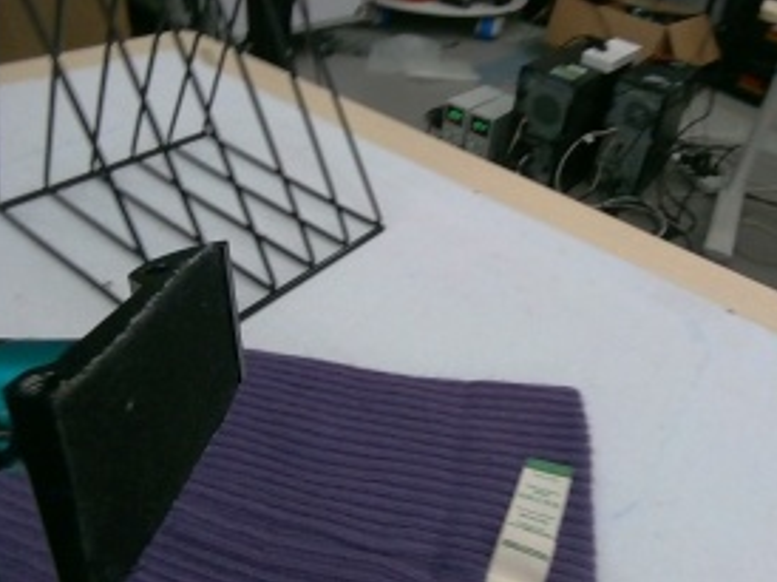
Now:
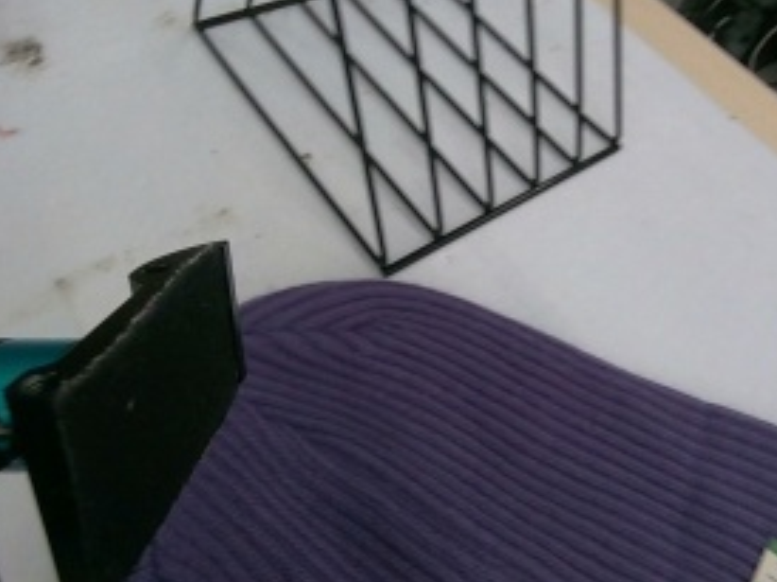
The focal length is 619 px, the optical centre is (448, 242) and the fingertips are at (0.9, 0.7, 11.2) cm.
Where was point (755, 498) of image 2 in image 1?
[511, 434]
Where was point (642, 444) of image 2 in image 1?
[412, 418]
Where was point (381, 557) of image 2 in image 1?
[184, 552]
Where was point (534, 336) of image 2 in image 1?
[312, 362]
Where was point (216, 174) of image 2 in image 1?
[20, 313]
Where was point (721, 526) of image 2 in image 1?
[486, 460]
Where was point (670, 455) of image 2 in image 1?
[438, 421]
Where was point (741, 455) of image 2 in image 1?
[496, 408]
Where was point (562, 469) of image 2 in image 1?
[345, 451]
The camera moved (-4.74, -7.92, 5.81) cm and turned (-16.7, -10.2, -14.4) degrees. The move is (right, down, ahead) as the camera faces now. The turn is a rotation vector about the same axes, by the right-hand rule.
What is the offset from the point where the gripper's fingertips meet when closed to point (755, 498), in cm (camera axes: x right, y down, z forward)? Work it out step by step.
In image 1: (511, 434)
Lens distortion: small
With the camera's turn undone = (511, 434) rotated by (16.7, 10.2, 14.4) degrees = (592, 275)
Shift in y = 275 - 498 = -223 px
Pixels from centre = 275 - 242 = 33 px
Depth = (focal length × move down - pixels from centre × move ahead) / shift = (619 × (-7.92) - 33 × 5.81) / (-223) = (-4902.48 - 191.73) / (-223) = -5094.21 / (-223) = 22.8 cm
Right of the camera = (x - centre x) × depth / focal length = (755 - 448) × 22.8 / 619 = 11.3 cm
Down from the camera = (y - centre y) × depth / focal length = (498 - 242) × 22.8 / 619 = 9.4 cm
From the fingertips = (right, down, depth) - fingertips = (11.3, 9.4, 22.8) - (0.9, 0.7, 11.2) = (10.4, 8.7, 11.6) cm
Between the fingers? no
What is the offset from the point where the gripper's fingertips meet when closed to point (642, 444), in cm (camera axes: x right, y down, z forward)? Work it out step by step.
In image 1: (412, 418)
Lens distortion: small
With the camera's turn undone = (412, 418) rotated by (16.7, 10.2, 14.4) degrees = (502, 234)
Shift in y = 234 - 444 = -210 px
Pixels from centre = 234 - 242 = -8 px
Depth = (focal length × move down - pixels from centre × move ahead) / shift = (619 × (-7.92) - (-8) × 5.81) / (-210) = (-4902.48 - (-46.48)) / (-210) = -4856 / (-210) = 23.1 cm
Right of the camera = (x - centre x) × depth / focal length = (642 - 448) × 23.1 / 619 = 7.2 cm
Down from the camera = (y - centre y) × depth / focal length = (444 - 242) × 23.1 / 619 = 7.5 cm
From the fingertips = (right, down, depth) - fingertips = (7.2, 7.5, 23.1) - (0.9, 0.7, 11.2) = (6.3, 6.8, 11.9) cm
Between the fingers? no
